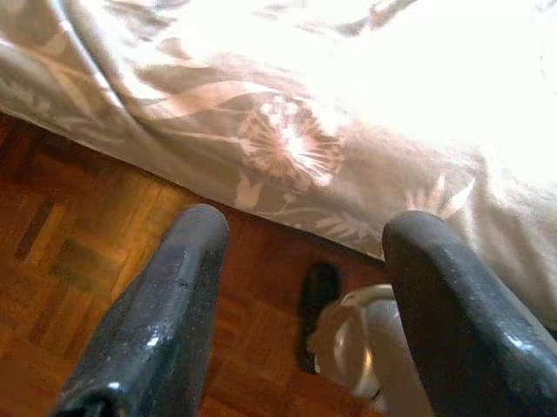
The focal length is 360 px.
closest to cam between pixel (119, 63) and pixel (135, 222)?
pixel (119, 63)
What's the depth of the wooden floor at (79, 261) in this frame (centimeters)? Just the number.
71.9
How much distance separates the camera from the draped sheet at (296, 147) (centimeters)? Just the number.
28.0
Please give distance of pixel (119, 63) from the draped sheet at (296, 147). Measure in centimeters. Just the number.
15.7
